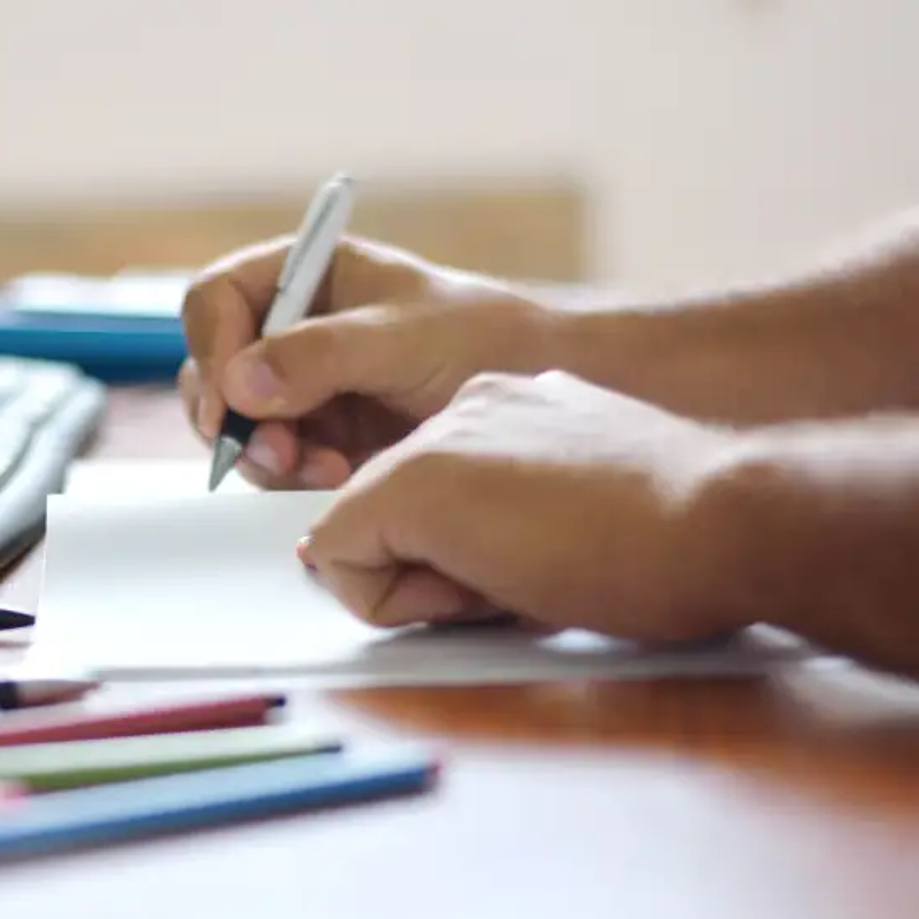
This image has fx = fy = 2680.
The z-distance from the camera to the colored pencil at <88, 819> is 21 inches.
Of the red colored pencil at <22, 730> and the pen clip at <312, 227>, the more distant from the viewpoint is the pen clip.
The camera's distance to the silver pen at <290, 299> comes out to 34 inches.
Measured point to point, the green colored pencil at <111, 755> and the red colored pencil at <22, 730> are 1 inch apart.
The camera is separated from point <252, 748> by 22 inches.
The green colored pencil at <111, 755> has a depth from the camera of 22 inches.
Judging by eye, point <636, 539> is 25 inches from the camera.
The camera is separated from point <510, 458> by 26 inches.
